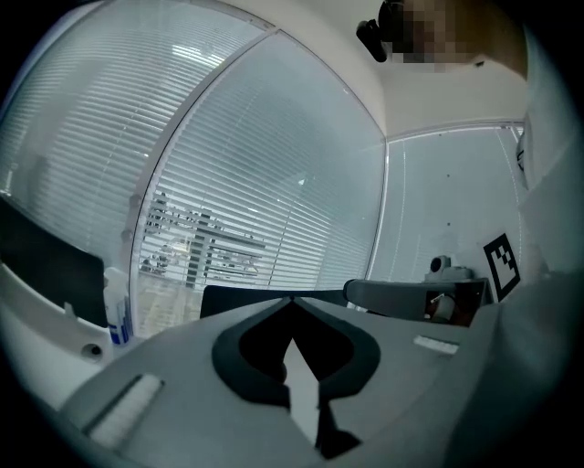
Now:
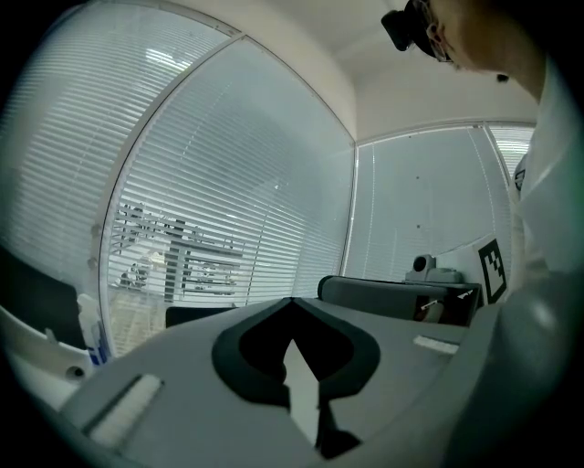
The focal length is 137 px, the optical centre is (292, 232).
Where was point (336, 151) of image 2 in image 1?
[369, 145]
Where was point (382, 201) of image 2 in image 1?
[414, 198]
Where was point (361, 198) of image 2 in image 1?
[392, 194]
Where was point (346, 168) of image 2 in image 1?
[378, 163]
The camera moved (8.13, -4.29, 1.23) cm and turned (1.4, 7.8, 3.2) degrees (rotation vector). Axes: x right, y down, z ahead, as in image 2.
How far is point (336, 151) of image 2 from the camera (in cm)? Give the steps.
Same point in image 1: (369, 145)
Lens distortion: too large to triangulate
Depth ≈ 86.1 cm
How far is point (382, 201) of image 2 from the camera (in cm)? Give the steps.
Same point in image 1: (414, 198)
Lens distortion: too large to triangulate
Depth ≈ 85.8 cm
